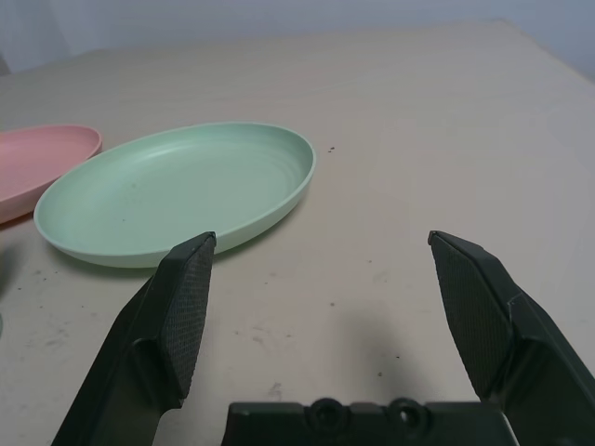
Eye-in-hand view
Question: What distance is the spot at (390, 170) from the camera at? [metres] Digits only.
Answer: 0.278

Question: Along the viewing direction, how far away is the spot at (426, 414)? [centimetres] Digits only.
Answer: 5.8

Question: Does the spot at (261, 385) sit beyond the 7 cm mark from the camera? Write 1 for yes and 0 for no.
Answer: 1

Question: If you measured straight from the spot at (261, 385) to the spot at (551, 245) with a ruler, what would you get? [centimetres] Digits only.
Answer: 17.0

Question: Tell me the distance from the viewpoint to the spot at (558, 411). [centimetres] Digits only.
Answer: 6.7

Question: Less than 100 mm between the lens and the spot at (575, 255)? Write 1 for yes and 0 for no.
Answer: 0

